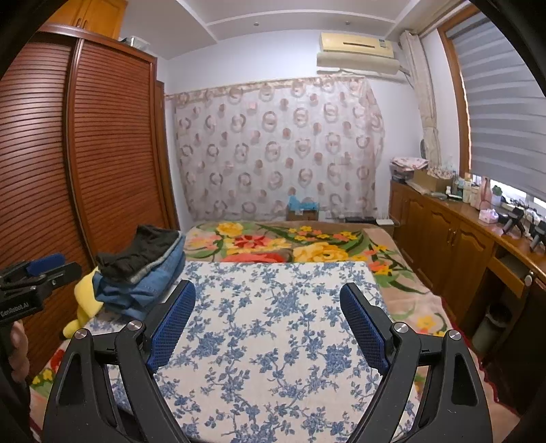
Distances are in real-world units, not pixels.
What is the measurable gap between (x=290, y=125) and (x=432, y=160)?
1.485 m

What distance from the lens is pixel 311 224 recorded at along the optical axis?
61.96 inches

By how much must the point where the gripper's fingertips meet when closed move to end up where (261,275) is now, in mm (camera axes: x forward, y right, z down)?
(409, -17, 92)

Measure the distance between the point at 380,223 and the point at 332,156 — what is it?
0.871m

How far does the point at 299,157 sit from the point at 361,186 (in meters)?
0.720

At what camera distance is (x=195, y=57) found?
1783mm

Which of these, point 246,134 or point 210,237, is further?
point 246,134

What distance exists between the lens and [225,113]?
1.983m

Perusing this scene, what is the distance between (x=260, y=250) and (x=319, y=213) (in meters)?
1.177

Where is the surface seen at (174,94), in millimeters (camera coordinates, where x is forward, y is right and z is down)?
(1939, -1086, -1542)

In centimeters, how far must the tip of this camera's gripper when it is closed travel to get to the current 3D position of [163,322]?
7.1

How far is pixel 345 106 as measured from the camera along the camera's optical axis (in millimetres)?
1786

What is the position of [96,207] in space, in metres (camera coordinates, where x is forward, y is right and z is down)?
(0.785, -0.845, -0.090)

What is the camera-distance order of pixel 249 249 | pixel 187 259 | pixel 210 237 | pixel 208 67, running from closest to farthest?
pixel 187 259 → pixel 249 249 → pixel 210 237 → pixel 208 67

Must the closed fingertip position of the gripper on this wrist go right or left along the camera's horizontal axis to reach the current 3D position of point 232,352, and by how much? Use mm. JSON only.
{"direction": "left", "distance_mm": 62}

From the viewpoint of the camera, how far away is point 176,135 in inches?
83.30

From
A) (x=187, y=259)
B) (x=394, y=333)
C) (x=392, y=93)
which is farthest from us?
(x=392, y=93)

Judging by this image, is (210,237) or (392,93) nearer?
(210,237)

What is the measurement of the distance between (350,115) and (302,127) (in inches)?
20.97

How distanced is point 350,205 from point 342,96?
1.167 m

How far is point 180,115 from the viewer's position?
2.028 meters

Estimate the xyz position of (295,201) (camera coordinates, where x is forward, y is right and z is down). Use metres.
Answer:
(2.211, 0.291, -0.258)

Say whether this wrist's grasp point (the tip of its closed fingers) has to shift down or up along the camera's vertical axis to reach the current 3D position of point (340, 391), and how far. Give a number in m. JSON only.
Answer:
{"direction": "down", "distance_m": 0.209}

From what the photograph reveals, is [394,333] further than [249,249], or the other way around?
[249,249]

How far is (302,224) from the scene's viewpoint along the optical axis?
159.9 centimetres

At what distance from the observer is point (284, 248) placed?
4.121 feet

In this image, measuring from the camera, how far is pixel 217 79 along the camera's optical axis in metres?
1.866
